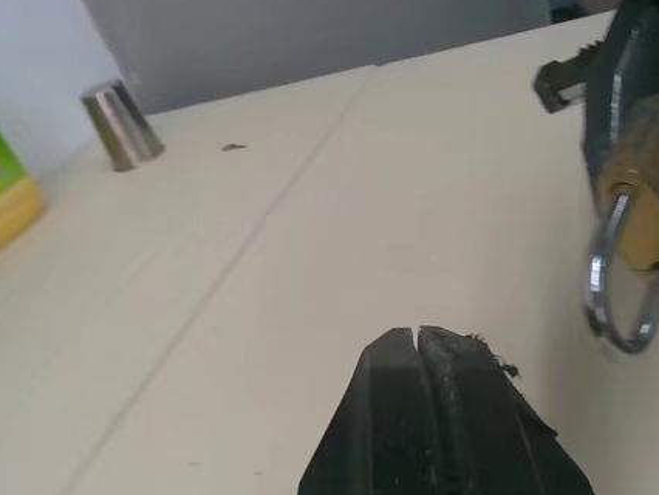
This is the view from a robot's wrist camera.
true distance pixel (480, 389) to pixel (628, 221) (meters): 0.042
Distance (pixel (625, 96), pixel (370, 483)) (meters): 0.084
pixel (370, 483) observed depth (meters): 0.061
